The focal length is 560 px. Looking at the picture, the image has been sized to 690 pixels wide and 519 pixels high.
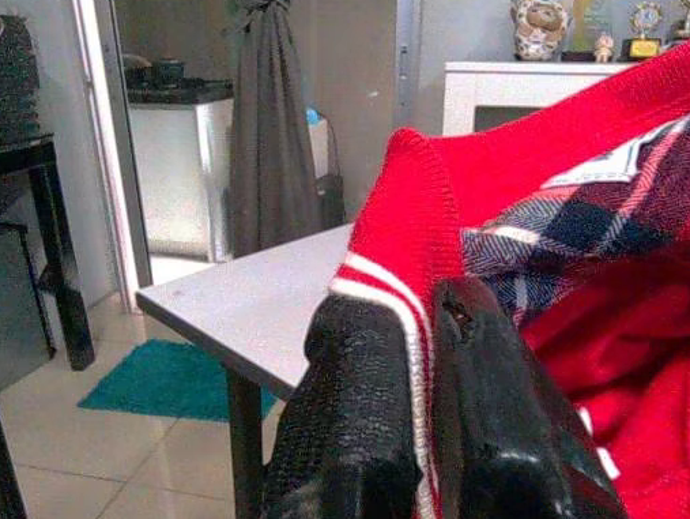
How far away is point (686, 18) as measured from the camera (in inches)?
45.36

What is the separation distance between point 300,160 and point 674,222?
135.2cm

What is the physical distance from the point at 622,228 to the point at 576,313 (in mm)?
22

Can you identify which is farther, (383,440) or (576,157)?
(576,157)

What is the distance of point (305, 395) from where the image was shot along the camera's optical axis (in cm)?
6.7

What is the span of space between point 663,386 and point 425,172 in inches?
2.66

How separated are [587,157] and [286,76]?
132.4cm

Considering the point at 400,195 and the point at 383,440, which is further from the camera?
the point at 400,195

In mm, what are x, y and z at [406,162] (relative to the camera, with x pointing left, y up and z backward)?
(-11, 18, -101)

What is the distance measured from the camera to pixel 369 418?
61 mm

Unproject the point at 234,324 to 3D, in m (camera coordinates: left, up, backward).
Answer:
(0.090, -0.054, -0.463)

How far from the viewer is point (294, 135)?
1.388 metres

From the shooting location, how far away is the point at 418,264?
0.289 feet

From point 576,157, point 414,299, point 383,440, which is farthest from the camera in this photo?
point 576,157

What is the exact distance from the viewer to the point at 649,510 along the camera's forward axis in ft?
0.325

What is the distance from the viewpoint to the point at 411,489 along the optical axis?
0.198 feet

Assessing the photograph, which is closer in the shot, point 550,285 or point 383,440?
point 383,440

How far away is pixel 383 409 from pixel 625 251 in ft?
0.199

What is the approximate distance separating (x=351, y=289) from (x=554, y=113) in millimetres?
78

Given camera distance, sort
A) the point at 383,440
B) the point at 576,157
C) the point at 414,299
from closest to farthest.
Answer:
the point at 383,440
the point at 414,299
the point at 576,157

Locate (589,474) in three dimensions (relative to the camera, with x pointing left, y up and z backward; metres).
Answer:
(-0.027, -0.023, -0.058)

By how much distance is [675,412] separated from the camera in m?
0.108

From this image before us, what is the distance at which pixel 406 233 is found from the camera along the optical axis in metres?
0.090
